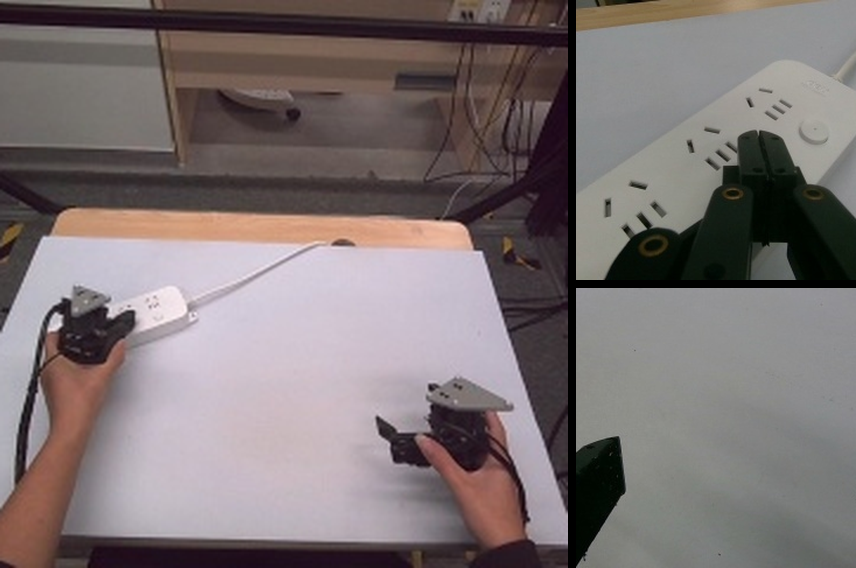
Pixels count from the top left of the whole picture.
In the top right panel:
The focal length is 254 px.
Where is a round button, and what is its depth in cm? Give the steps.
Location: (812, 131)
Endpoints: (799, 132), (828, 132)
Apparent span = 828 − 799 = 29 px
Real span ≈ 1.4 cm
Distance = focal length × real span ÷ apparent span = 254 × 1.4 ÷ 29 = 12.3 cm
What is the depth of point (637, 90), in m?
0.18
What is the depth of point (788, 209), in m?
0.07
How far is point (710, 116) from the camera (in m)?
0.13
